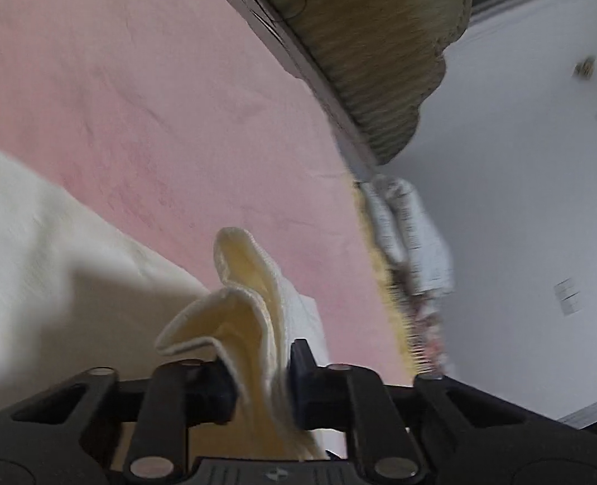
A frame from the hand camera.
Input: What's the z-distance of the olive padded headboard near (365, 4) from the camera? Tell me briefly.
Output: About 1.56 meters.
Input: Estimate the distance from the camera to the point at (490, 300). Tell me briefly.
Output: Approximately 2.10 meters.
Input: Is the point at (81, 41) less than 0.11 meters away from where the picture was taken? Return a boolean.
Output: false
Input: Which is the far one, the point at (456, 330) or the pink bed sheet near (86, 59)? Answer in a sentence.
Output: The farther one is the point at (456, 330).
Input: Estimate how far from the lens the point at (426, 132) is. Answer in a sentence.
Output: That's 2.47 meters.
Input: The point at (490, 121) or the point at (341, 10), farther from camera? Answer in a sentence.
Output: That would be the point at (490, 121).
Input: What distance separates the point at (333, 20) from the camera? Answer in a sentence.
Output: The point at (333, 20) sits about 1.61 meters away.
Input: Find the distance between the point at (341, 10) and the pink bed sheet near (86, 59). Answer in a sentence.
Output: The distance is about 1.61 meters.
